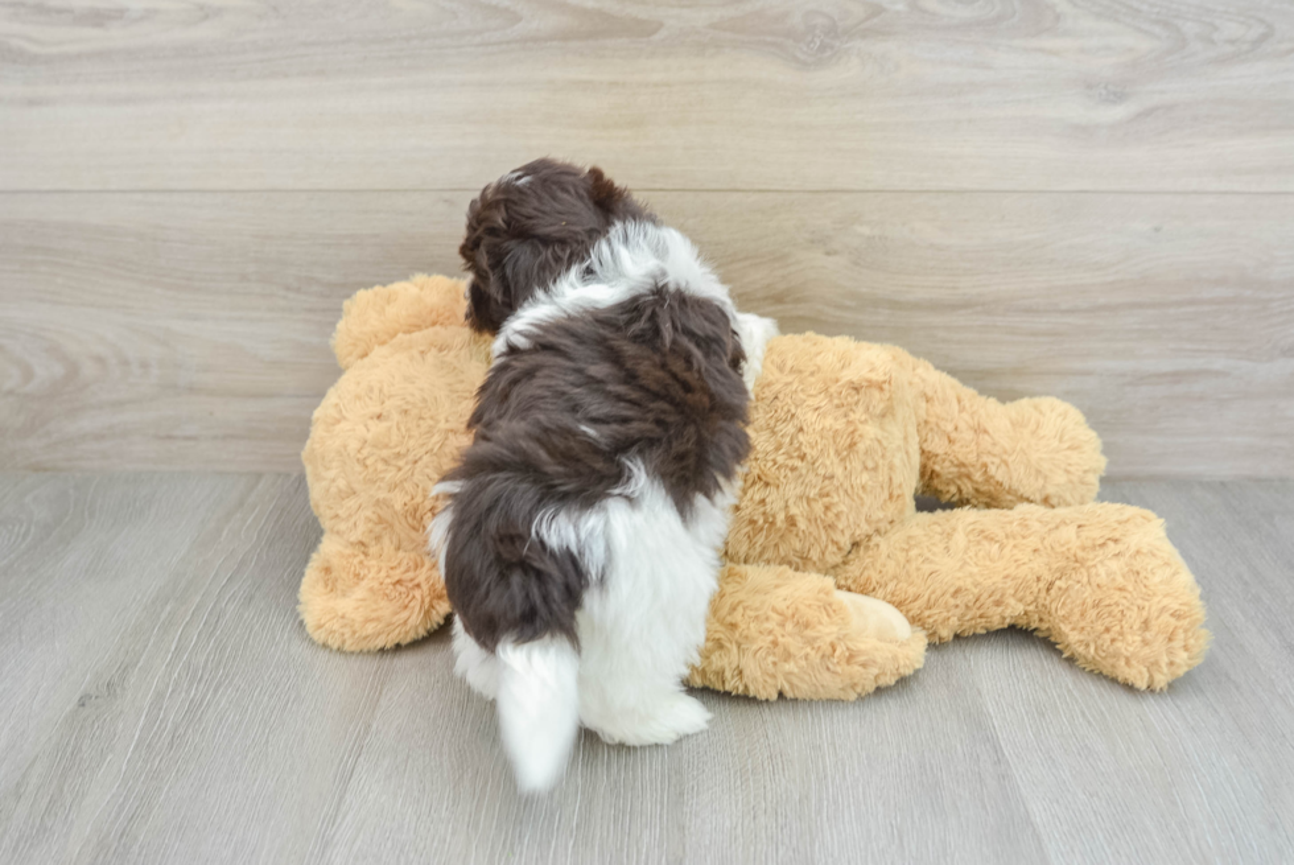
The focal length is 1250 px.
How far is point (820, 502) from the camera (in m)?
0.699
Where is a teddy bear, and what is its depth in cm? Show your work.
Position in the image: (788, 514)
Endpoints: (306, 448), (1198, 587)
Size in the image = √((1198 − 306)² + (587 − 448)²) = 903 px
True size ≈ 51.8 cm
Distance = focal length × true size ÷ size in the image = 1250 × 51.8 ÷ 903 = 71.7 cm
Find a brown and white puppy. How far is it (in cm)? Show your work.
Position in the image: (590, 468)
Endpoints: (548, 785), (601, 177)
Size in the image = √((601 − 548)² + (785 − 177)²) = 610 px
True size ≈ 29.6 cm
Distance = focal length × true size ÷ size in the image = 1250 × 29.6 ÷ 610 = 60.7 cm
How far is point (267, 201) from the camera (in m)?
0.824
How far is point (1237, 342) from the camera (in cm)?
83.8
